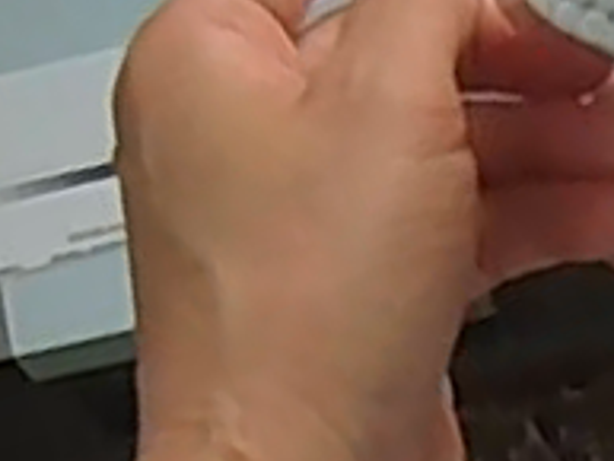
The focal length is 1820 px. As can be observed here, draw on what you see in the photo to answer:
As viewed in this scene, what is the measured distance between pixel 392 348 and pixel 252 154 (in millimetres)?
37

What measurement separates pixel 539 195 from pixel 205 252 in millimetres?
71

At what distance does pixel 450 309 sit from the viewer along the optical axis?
27.7cm

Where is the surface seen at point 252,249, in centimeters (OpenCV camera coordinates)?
(-0.8, 0.3, 27.5)

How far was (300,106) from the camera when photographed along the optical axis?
28.3cm

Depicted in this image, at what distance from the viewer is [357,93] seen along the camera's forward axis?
0.284 m

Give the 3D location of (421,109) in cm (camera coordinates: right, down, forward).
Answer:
(1.8, -1.9, 28.4)

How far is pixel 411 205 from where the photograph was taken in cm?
27.5

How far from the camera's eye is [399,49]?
291 millimetres

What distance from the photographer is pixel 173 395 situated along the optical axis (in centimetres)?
27.7

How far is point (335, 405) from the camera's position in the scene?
26.7 cm

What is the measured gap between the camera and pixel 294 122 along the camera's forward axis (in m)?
0.281

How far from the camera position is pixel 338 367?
267 mm

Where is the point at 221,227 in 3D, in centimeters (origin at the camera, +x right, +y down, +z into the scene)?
(-1.3, -0.1, 27.8)
